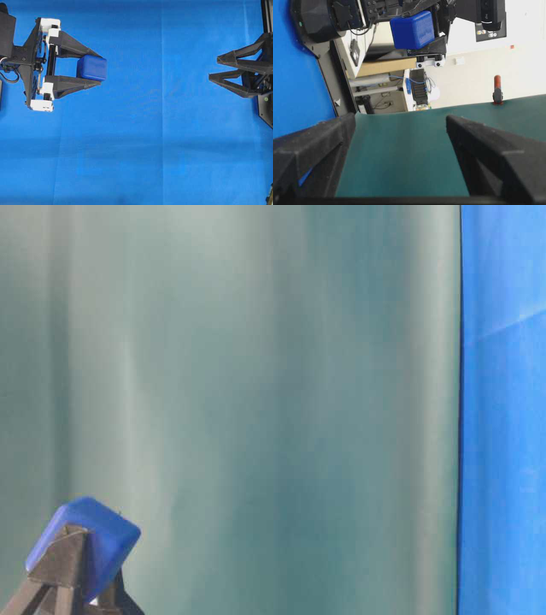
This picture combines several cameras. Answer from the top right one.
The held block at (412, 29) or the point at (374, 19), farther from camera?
point at (374, 19)
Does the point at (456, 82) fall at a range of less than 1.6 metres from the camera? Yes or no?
no
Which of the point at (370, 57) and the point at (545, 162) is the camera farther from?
point at (370, 57)
